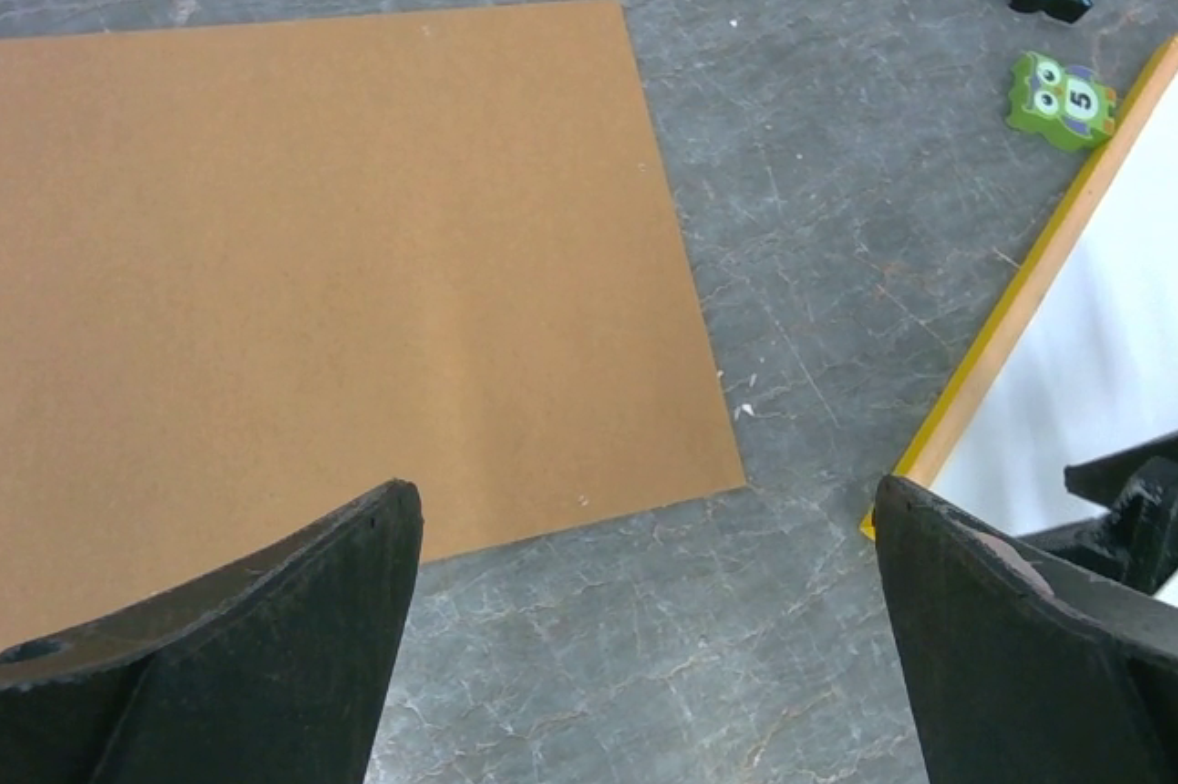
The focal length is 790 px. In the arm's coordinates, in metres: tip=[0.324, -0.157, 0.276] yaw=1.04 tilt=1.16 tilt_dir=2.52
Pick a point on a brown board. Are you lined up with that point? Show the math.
Brown board: pixel (279, 268)
Spot straight below the gripper: (541, 570)
Error right in the image ≈ -0.138 m
Error up in the image ≈ 0.148 m
Image right, in the arm's axes = (cos(yaw), sin(yaw)) = (cos(1.04), sin(1.04)) = (0.506, 0.862)
Image up, in the arm's axes = (-sin(yaw), cos(yaw)) = (-0.862, 0.506)
Move = error right * image right + error up * image up = -0.138 * (0.506, 0.862) + 0.148 * (-0.862, 0.506) = (-0.197, -0.044) m
Target = tip + move = (0.324, -0.157) + (-0.197, -0.044) = (0.127, -0.201) m
Length of the move = sqrt((-0.197)^2 + (-0.044)^2) = 0.202 m
Lined up (within 0.02 m)? 0.202 >= 0.02, so no
